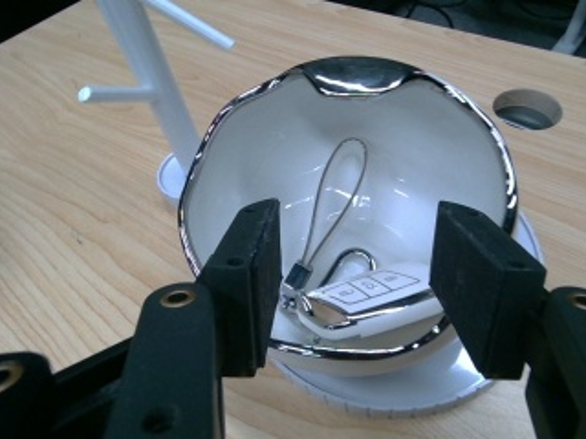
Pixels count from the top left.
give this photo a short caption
gripper reaching for a key fob
Would the bowl at column 248, row 147 be more than 30 centimetres from the camera in this shot?
no
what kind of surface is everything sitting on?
a light wood-grain tabletop
Estimate the real-world distance between the key fob at column 367, row 295 and the bowl at column 248, row 147. Use cm.
9
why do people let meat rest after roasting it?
resting helps the meat hold onto its juices when you slice it.
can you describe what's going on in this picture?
two black gripper fingers are reaching toward a shiny white bowl with a silver rim. inside it there's a white key fob with a loop of cord attached. a white stand with pegs is off to the left, and everything sits on a light wood-look surface.
